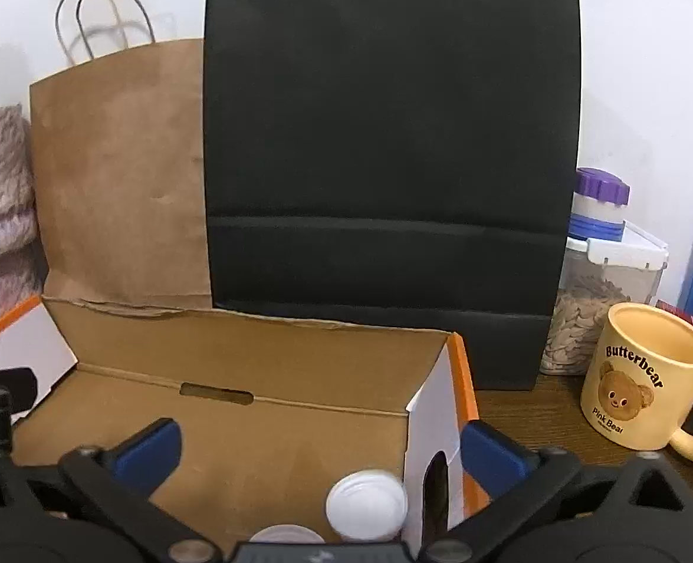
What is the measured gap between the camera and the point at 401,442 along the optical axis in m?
0.268

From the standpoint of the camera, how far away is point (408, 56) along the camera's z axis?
0.817 ft

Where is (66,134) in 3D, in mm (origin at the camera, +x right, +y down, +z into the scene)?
(-252, -141, 326)

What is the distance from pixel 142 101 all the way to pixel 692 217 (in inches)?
22.35

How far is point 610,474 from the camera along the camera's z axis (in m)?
0.074

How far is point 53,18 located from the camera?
324mm

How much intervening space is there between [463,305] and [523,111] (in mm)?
142

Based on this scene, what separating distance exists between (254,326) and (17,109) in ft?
1.130

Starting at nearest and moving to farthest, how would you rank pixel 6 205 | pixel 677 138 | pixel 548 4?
1. pixel 548 4
2. pixel 6 205
3. pixel 677 138

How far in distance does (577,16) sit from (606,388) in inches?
10.11

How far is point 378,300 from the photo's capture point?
308mm

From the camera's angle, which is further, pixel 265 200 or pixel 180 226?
pixel 180 226

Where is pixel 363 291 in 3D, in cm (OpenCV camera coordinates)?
(1.2, 0.7, 30.6)

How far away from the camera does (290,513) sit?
0.214 meters

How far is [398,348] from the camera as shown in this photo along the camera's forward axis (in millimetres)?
273

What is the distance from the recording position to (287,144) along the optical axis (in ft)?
0.898

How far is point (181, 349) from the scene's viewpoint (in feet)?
0.981

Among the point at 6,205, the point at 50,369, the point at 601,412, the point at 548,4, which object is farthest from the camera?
the point at 6,205

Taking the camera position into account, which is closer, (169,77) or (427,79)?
(427,79)

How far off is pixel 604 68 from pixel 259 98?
1.071ft

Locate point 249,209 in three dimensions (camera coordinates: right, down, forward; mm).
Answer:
(-65, -49, 290)

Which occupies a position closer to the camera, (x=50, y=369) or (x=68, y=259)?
(x=50, y=369)

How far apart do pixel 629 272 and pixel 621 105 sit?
0.184 m
